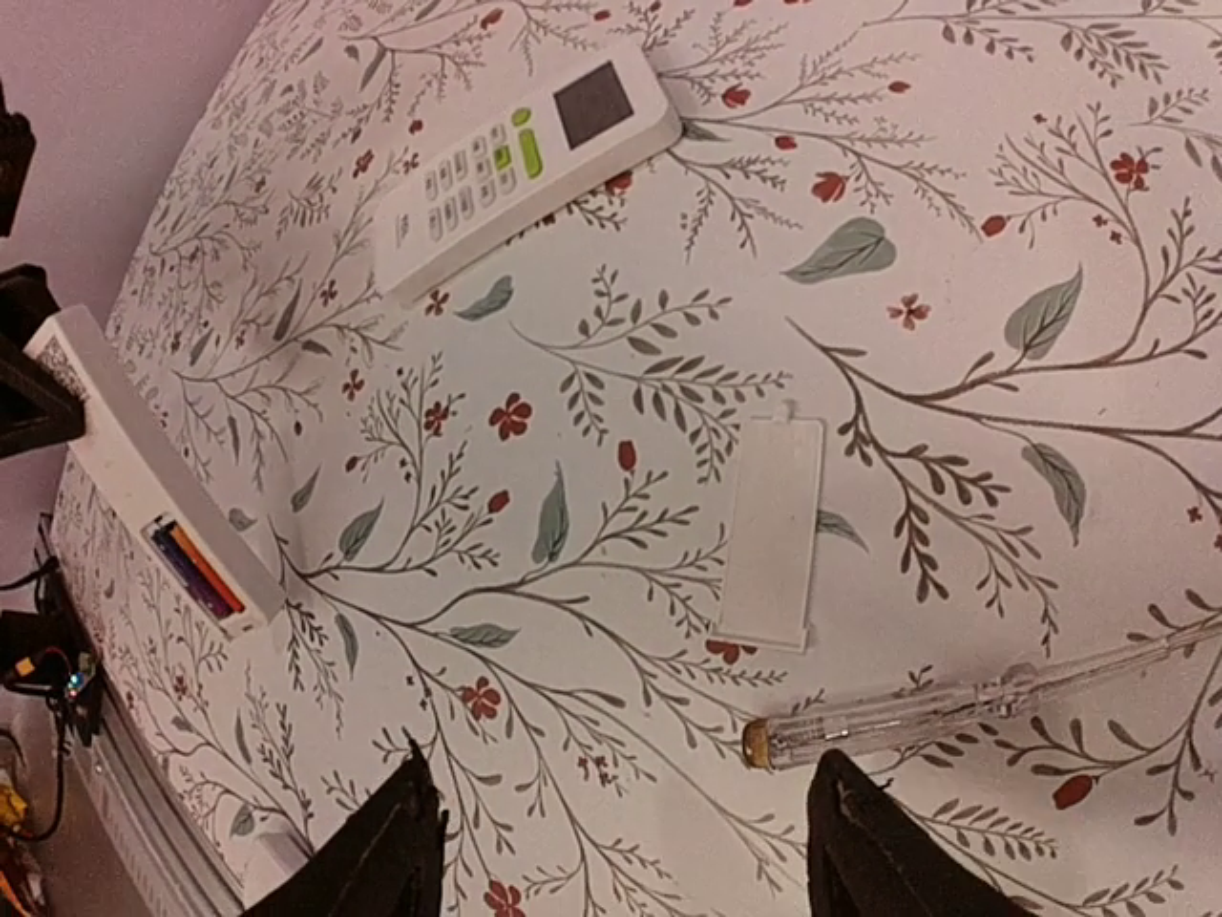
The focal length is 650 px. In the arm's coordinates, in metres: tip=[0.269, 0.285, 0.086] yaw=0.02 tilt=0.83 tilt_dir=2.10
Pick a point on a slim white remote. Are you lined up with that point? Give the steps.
Slim white remote: at (604, 115)
Going straight down, the gripper lands at: (748, 726)
Gap right in the image ≈ -0.034 m
Gap up in the image ≈ 0.199 m
Image right, in the arm's axes = (cos(yaw), sin(yaw)) = (cos(0.02), sin(0.02)) = (1.000, 0.020)
Image up, in the arm's axes = (-sin(yaw), cos(yaw)) = (-0.020, 1.000)
Move = gap right × image right + gap up × image up = -0.034 × (1.000, 0.020) + 0.199 × (-0.020, 1.000) = (-0.038, 0.198) m
Target = tip + move = (0.269, 0.285) + (-0.038, 0.198) = (0.231, 0.483) m
Length of the move = √((-0.038)² + 0.198²) = 0.202 m
Lined up (within 0.02 m)? 0.202 ≥ 0.02, so no
